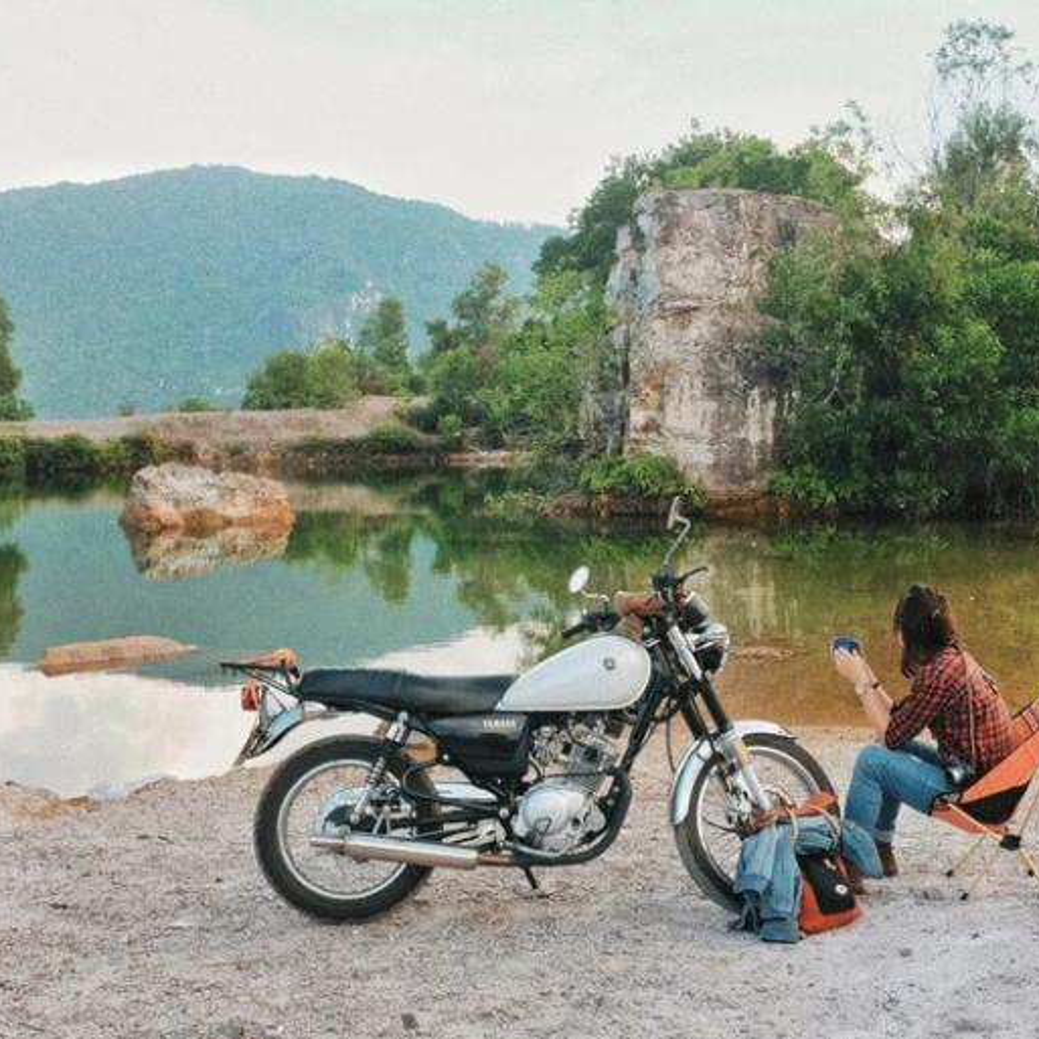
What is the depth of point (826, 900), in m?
5.04
